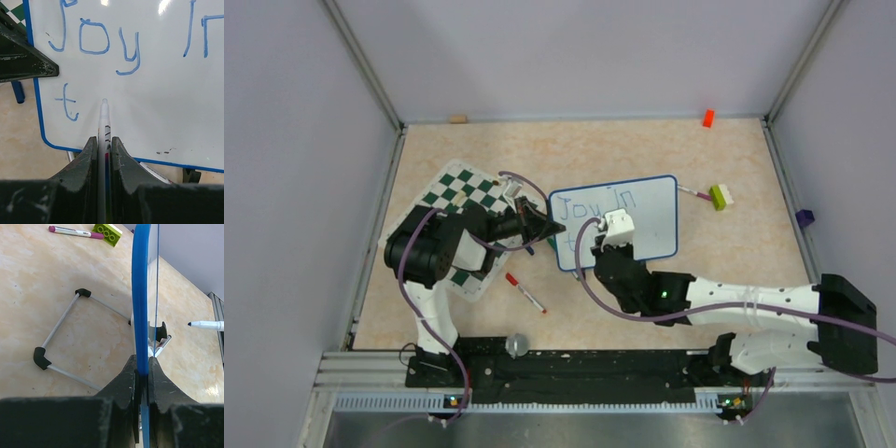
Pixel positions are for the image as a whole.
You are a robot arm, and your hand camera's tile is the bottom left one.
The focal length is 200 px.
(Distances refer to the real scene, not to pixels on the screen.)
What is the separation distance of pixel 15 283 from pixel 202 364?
0.358 meters

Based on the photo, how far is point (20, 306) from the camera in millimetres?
262

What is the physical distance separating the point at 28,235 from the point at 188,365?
360 millimetres

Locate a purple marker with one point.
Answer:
[70,231]

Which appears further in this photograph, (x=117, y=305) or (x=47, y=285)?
(x=117, y=305)

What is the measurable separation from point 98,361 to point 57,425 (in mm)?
231

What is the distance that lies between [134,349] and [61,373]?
4.97 inches

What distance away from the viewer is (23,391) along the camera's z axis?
20.6cm

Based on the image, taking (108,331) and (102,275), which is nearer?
(108,331)

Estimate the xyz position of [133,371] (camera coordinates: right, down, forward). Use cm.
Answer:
(1.1, 1.9, 10.6)

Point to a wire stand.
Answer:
(41, 358)

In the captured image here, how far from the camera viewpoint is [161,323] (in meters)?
0.412

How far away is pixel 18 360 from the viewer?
221 mm

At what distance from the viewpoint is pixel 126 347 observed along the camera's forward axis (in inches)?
12.33

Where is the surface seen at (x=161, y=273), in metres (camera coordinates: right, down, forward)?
(0.147, -0.186, 0.581)

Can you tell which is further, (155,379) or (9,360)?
(9,360)

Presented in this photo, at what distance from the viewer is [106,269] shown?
42.1 cm

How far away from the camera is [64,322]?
11.12 inches

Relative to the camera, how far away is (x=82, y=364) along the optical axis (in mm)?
257
